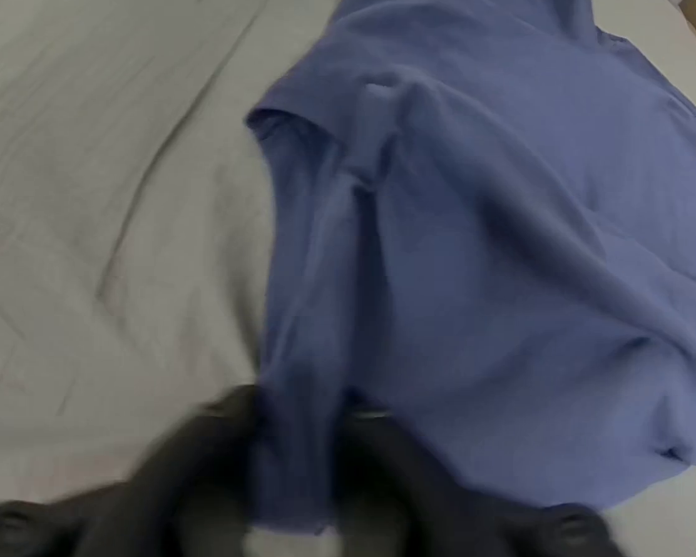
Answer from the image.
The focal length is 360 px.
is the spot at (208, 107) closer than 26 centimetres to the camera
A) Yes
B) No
A

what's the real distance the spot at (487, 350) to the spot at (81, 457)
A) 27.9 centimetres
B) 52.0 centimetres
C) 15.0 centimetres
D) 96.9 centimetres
C

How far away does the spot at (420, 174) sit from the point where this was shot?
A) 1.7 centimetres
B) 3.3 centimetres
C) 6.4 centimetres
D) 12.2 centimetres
D

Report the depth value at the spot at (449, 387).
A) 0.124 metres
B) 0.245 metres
A

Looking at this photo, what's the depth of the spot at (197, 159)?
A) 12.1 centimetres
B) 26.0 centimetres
A

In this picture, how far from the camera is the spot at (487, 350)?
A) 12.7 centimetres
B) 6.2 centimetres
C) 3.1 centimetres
A

